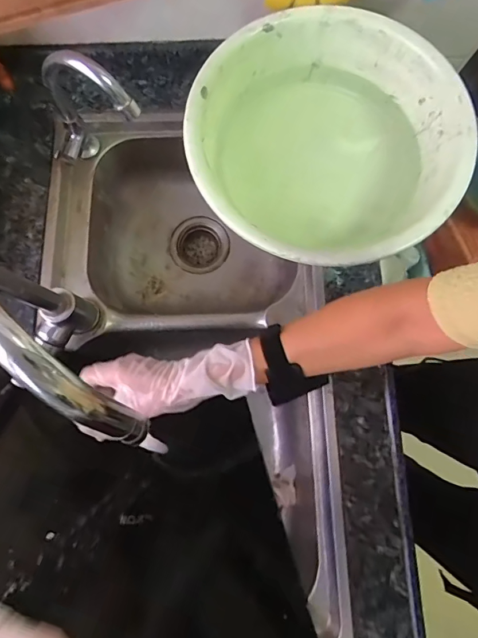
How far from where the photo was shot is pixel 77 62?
392mm

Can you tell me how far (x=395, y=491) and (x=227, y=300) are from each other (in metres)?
0.368

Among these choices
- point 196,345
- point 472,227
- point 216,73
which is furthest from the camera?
point 472,227

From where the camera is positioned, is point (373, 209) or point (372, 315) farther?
point (373, 209)

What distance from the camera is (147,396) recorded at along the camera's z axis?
46.4cm

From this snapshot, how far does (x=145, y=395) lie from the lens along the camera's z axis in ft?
1.530

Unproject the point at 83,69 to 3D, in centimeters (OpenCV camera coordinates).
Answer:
(-15.5, -24.9, 39.3)

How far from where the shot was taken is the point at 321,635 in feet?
1.889

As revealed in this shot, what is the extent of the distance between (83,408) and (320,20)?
0.534 m

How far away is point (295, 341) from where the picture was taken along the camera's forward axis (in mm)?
439

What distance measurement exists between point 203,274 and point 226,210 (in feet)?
0.947

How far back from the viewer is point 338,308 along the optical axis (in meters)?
0.427

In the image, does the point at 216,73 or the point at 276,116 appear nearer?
the point at 216,73

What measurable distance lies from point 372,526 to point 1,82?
0.789 meters

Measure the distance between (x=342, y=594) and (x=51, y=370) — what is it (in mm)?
467

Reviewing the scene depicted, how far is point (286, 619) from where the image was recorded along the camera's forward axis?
782 mm

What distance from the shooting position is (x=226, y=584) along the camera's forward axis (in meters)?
0.869

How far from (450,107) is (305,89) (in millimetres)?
199

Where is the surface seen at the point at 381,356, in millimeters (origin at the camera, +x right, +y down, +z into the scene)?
(134, 30, 424)

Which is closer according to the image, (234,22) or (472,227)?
(234,22)

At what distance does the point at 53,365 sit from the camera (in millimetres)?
281

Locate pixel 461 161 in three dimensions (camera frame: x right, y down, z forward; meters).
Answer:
(0.257, -0.185, 0.485)

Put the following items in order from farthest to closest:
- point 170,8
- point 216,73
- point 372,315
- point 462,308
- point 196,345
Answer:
point 196,345, point 170,8, point 216,73, point 372,315, point 462,308
